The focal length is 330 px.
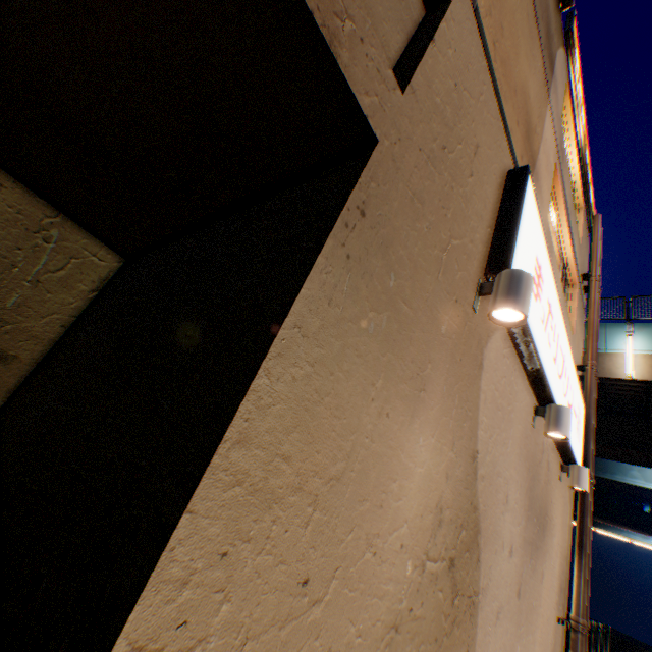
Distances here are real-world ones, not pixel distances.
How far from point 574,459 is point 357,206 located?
6.80 meters

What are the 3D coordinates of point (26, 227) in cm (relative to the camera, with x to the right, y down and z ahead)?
(-373, -123, 407)

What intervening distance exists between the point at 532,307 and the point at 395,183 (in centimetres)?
252

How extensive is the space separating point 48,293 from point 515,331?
567 centimetres

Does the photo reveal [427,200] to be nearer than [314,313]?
No

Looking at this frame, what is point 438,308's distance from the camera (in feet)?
7.77

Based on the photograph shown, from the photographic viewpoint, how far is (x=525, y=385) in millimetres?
4258

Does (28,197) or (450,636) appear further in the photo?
(28,197)

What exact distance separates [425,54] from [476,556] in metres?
4.01

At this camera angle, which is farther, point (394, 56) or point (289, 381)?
point (394, 56)

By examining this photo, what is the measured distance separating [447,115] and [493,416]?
2748 millimetres

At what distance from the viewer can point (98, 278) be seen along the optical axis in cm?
461

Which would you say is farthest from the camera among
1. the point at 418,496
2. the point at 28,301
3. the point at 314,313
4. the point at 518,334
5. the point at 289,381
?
the point at 28,301

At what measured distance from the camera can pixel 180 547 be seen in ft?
3.30

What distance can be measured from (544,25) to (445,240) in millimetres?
6091

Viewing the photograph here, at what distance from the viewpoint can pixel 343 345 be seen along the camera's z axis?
1.58 meters

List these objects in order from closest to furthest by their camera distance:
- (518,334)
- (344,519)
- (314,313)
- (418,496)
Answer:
1. (314,313)
2. (344,519)
3. (418,496)
4. (518,334)

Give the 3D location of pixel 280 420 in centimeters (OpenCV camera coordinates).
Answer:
(-18, 37, 129)

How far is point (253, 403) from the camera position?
1202mm

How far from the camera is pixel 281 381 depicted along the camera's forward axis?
1.30 m

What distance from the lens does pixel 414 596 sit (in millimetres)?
2061

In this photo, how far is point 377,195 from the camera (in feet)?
5.94

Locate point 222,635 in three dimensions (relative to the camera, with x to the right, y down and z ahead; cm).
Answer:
(-35, 105, 110)
